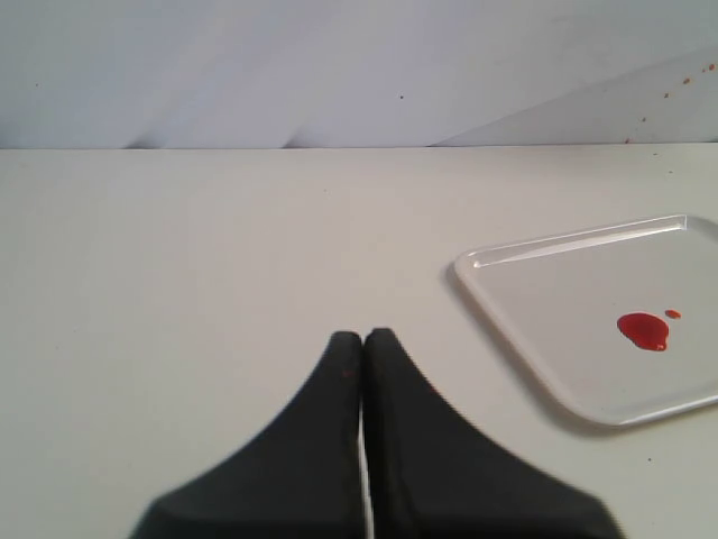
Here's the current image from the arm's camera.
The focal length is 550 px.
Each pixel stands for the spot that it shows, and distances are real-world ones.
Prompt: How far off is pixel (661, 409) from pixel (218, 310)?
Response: 29.9 centimeters.

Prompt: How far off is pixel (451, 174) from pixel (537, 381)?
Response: 30.0 centimeters.

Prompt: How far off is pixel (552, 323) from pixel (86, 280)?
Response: 36.4 centimeters.

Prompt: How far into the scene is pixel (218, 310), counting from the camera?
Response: 41.6 centimeters.

